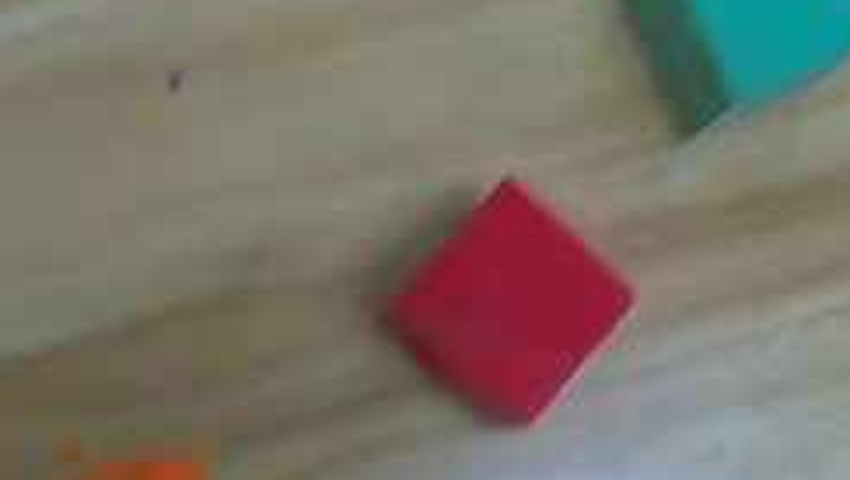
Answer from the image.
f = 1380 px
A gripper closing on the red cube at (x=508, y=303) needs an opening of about 3.9 cm.
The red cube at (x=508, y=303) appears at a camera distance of 30.0 cm.
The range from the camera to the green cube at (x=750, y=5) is 31.1 cm.
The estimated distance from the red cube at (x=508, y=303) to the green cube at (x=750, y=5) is 8.8 cm.
